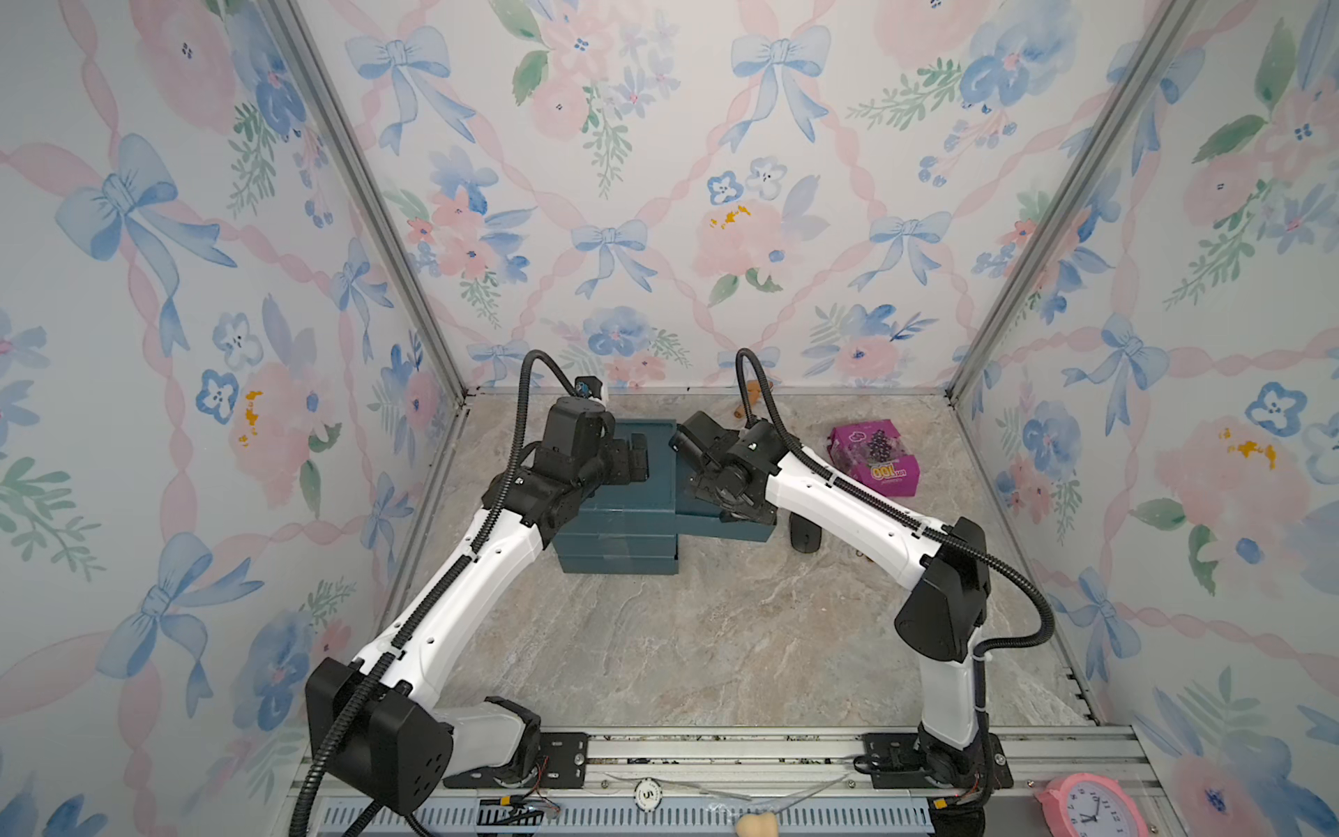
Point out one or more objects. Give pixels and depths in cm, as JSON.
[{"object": "teal drawer cabinet", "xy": [625, 530], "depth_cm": 81.9}, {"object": "aluminium base rail", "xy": [819, 768], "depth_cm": 76.6}]
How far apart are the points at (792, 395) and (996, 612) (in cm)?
59.5
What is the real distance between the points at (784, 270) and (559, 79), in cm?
50.5
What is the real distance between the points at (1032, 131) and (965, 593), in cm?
77.5
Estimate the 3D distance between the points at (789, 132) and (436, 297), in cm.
74.1
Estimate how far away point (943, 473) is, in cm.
109.1
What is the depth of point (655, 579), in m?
0.939
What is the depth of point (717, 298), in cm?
108.9
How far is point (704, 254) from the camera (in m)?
1.010
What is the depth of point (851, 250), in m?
1.006
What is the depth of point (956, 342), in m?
1.169
